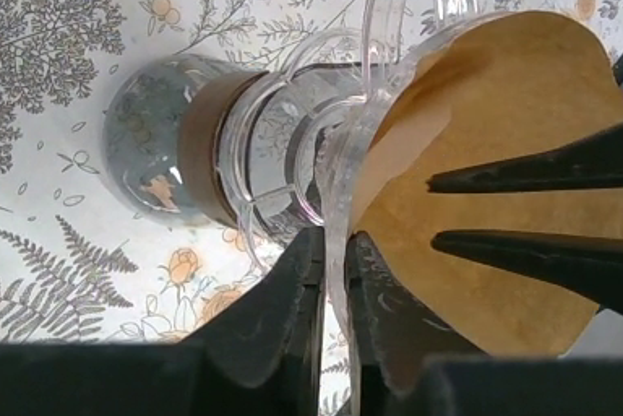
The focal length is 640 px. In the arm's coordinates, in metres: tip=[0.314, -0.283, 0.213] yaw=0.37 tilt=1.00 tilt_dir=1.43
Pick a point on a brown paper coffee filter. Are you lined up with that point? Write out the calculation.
Brown paper coffee filter: at (524, 85)
Spot straight below the gripper: (333, 242)
Gap right in the picture ≈ 0.066 m
Gap up in the picture ≈ 0.041 m
Picture right, in the arm's axes = (cos(yaw), sin(yaw)) = (cos(0.37), sin(0.37)) = (0.932, 0.362)
Picture up, in the arm's axes = (-sin(yaw), cos(yaw)) = (-0.362, 0.932)
Move = gap right * picture right + gap up * picture up = 0.066 * (0.932, 0.362) + 0.041 * (-0.362, 0.932) = (0.047, 0.062) m
New position = tip + move = (0.314, -0.283) + (0.047, 0.062) = (0.361, -0.221) m
Length of the move = sqrt(0.047^2 + 0.062^2) = 0.078 m
Lined up (within 0.02 m)? 0.078 >= 0.02, so no
